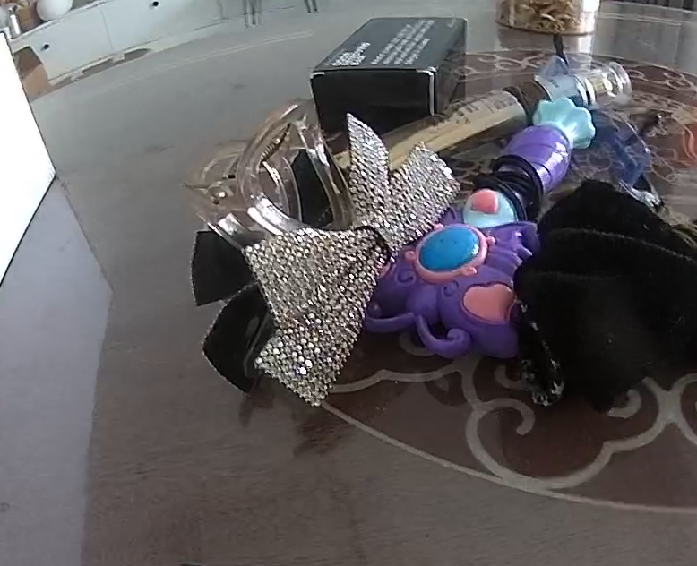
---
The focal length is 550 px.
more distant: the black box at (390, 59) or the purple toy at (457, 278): The black box.
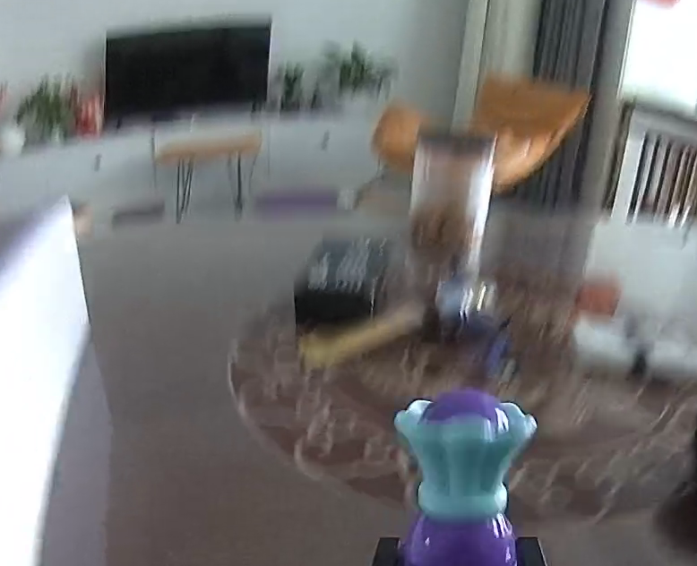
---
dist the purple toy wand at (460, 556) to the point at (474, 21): 131.5 inches.
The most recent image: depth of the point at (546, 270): 20.4 inches.
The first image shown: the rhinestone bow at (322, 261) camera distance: 5.4 inches.
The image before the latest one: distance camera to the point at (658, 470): 4.4 inches.
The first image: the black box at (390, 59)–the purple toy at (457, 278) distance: 5.6 inches.
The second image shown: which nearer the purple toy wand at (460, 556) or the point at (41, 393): The purple toy wand at (460, 556).
